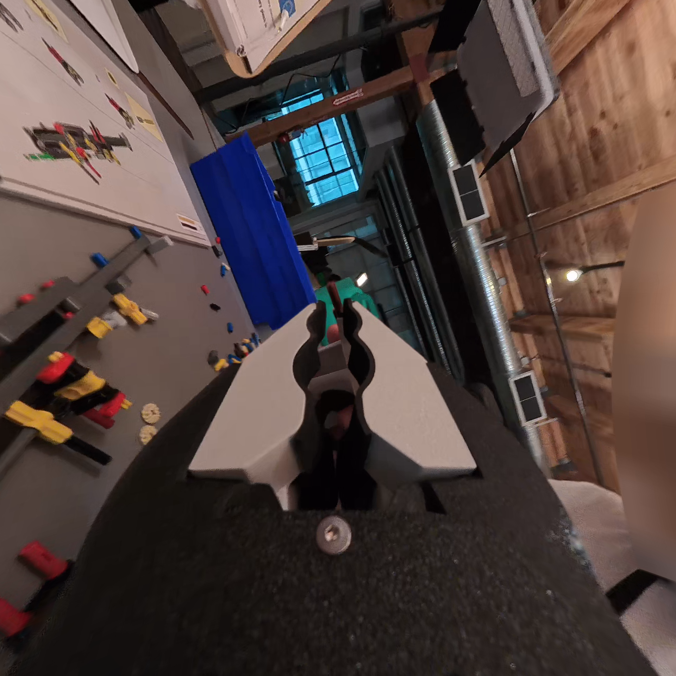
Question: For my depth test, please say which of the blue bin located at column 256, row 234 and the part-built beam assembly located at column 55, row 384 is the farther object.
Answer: Depth comparison of the blue bin located at column 256, row 234 and the part-built beam assembly located at column 55, row 384: the farther is the blue bin.

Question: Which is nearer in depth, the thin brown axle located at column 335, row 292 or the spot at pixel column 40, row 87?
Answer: Of the thin brown axle located at column 335, row 292 and the spot at pixel column 40, row 87, the shallower in depth is the thin brown axle located at column 335, row 292.

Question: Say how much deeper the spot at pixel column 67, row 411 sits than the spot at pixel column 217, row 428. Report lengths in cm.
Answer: The depth offset of the spot at pixel column 67, row 411 relative to the spot at pixel column 217, row 428 is 5.4 centimeters.

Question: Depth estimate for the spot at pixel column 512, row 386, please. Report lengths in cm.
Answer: The estimated depth of the spot at pixel column 512, row 386 from the camera is 366.3 centimeters.

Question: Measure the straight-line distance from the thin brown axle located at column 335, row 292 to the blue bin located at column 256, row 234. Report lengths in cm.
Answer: Going straight from the thin brown axle located at column 335, row 292 to the blue bin located at column 256, row 234 covers 35.6 centimeters.

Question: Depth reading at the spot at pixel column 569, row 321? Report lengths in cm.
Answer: The spot at pixel column 569, row 321 has a depth from the camera of 327.6 centimeters.

